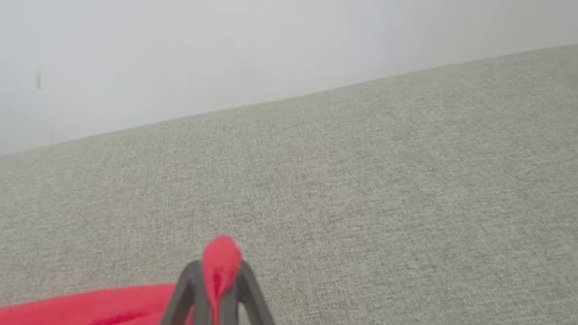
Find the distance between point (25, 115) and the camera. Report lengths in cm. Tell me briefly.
Seen from the camera, point (25, 115) lies at a depth of 48.2 cm.

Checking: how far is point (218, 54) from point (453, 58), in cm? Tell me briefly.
Between point (218, 54) and point (453, 58), the distance is 22.8 cm.

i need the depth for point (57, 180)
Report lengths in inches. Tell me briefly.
The distance between the lens and point (57, 180) is 10.9 in.

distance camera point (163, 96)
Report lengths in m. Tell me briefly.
Seen from the camera, point (163, 96) lies at a depth of 0.495 m.

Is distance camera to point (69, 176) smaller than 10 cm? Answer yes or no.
No

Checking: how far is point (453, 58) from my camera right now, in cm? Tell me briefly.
Measured from the camera, point (453, 58) is 51.9 cm away.

